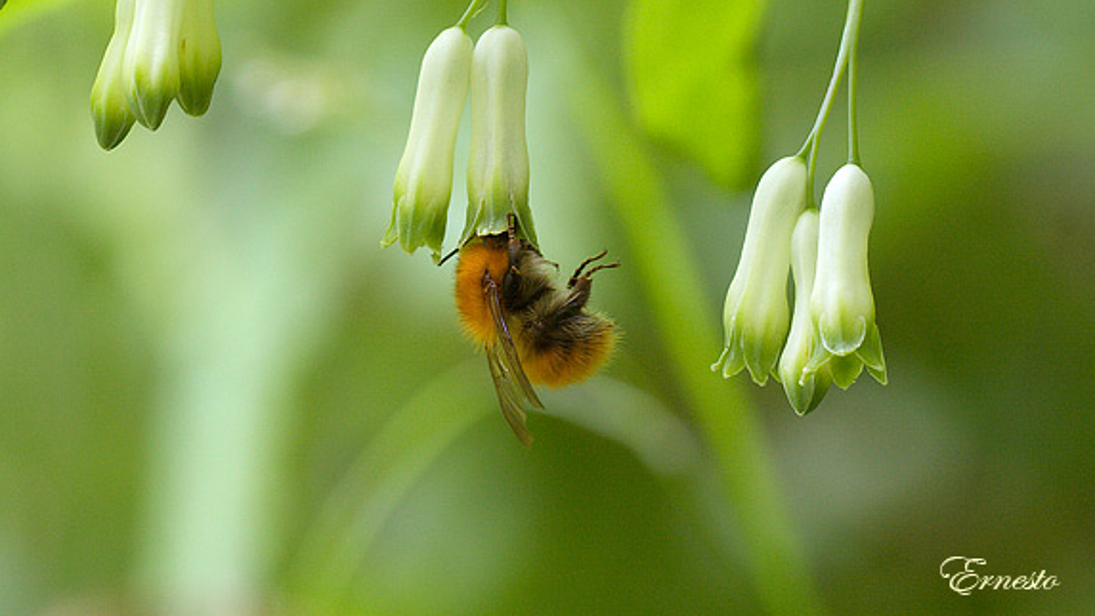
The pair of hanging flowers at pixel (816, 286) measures 10 millimetres across.
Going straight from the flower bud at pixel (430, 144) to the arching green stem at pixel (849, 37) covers 31 millimetres.
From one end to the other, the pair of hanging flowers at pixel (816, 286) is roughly 18 millimetres.
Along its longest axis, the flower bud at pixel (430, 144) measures 17 millimetres.
